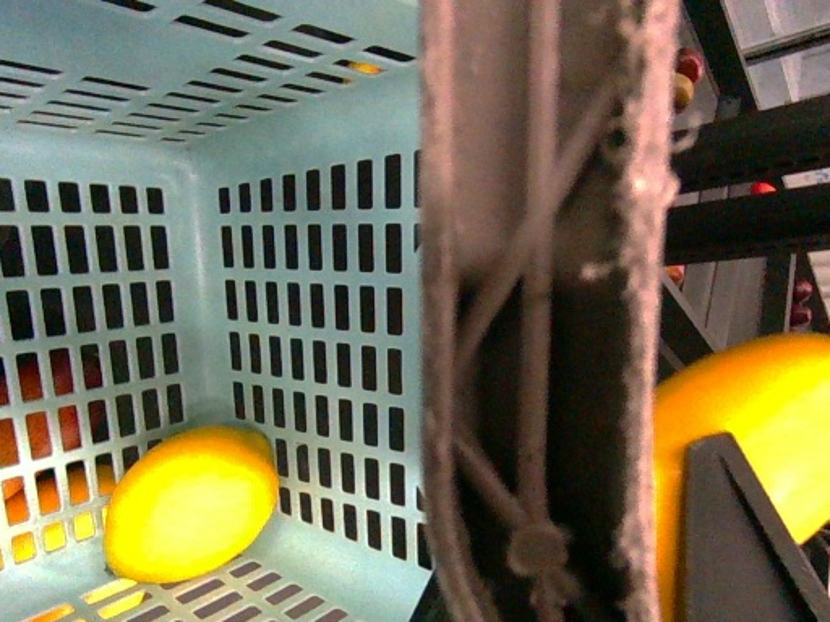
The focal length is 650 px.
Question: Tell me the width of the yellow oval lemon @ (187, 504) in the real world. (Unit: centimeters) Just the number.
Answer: 7.7

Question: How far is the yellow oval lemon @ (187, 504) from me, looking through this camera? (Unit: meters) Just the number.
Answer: 0.296

